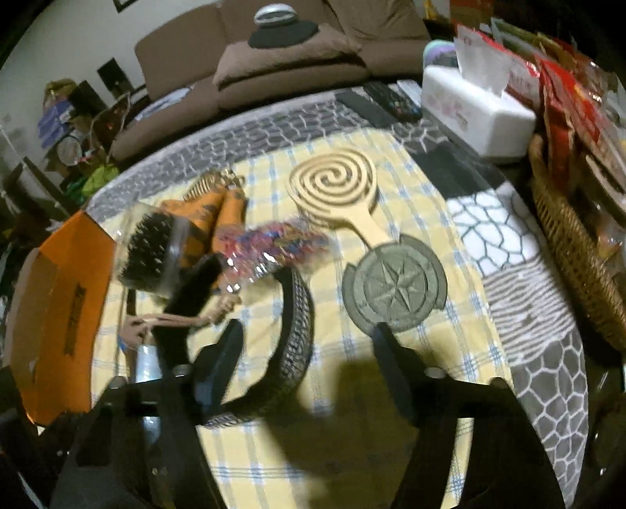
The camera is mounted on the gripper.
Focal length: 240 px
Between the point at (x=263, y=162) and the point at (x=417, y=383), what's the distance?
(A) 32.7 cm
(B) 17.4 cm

A

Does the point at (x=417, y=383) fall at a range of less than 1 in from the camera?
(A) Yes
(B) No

B

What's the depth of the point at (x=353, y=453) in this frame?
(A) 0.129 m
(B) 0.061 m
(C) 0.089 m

A

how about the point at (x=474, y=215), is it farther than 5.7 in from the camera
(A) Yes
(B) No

A

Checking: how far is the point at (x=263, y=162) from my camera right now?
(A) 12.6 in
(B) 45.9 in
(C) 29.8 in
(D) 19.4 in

A

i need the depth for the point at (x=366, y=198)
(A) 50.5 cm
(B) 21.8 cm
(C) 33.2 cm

B

